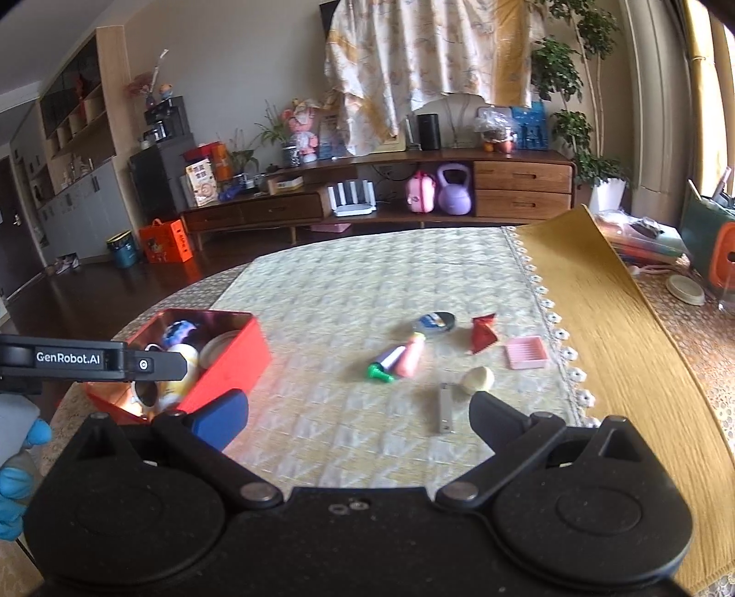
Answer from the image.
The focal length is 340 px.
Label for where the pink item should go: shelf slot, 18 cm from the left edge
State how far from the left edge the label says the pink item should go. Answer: The label says it should go 18 cm from the left edge.
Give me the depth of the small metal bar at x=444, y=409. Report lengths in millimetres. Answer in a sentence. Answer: It's about 299 mm away.
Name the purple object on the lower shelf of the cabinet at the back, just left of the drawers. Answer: A kettlebell
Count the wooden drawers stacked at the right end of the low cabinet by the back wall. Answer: Two drawers
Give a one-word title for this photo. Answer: Tabletop
